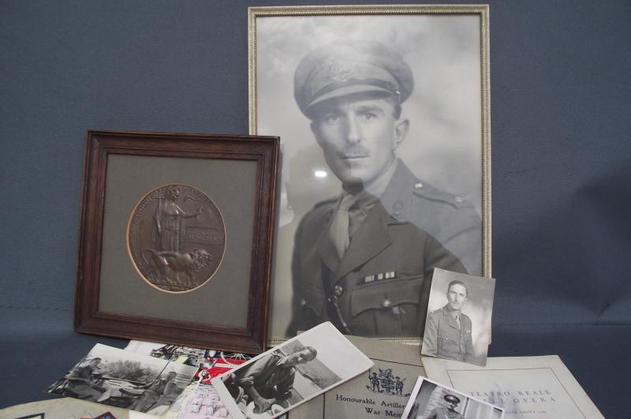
- depth of the small photograph of soldier at (125, 380): 544 millimetres
- dist the small photograph of soldier at (125, 380) to the gold picture frame at (426, 111): 445 millimetres
- distance camera to the gold picture frame at (426, 111): 604 millimetres
- point (113, 36) to the large framed portrait photograph at (372, 157) dist: 352 millimetres
- point (45, 297)–point (573, 265) distance: 667 millimetres
- measured depth of the large framed portrait photograph at (372, 157): 602 millimetres
- point (45, 297) z distance from camera: 666 millimetres
- range to point (573, 265): 642 millimetres
